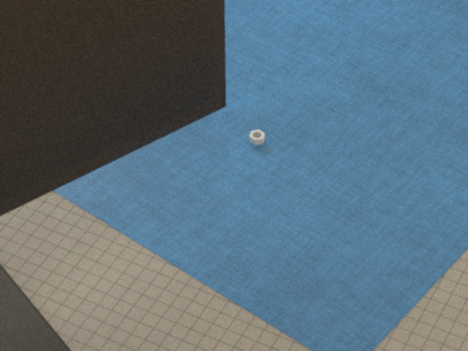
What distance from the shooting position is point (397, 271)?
2.756ft

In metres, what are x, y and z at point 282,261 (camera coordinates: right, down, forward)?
(0.031, 0.055, 0.847)

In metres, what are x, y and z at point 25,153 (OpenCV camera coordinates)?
(-0.113, -0.012, 0.721)

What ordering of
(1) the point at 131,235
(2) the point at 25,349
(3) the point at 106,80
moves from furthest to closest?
(1) the point at 131,235 → (2) the point at 25,349 → (3) the point at 106,80

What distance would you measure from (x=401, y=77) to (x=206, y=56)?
253 millimetres

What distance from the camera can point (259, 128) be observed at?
0.938m

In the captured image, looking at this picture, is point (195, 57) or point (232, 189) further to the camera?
point (232, 189)

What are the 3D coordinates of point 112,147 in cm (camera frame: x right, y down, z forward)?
(-7.0, -1.6, 76.1)

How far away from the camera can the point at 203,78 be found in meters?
0.775

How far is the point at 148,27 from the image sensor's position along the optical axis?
2.372 ft

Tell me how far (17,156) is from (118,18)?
0.093m

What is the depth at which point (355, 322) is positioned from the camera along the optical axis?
81.0 cm

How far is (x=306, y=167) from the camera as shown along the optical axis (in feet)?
2.982

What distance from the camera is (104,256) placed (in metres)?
0.852

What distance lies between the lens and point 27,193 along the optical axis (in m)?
0.741

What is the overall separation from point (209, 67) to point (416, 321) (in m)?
0.201

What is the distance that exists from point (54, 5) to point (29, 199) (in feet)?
0.412

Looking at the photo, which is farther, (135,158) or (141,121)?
(135,158)

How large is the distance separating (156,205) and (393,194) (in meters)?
0.159

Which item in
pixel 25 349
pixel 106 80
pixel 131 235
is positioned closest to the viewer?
pixel 106 80

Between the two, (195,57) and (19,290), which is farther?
(19,290)

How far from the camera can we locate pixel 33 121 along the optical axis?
0.711 m

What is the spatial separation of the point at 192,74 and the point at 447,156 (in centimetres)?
23.1
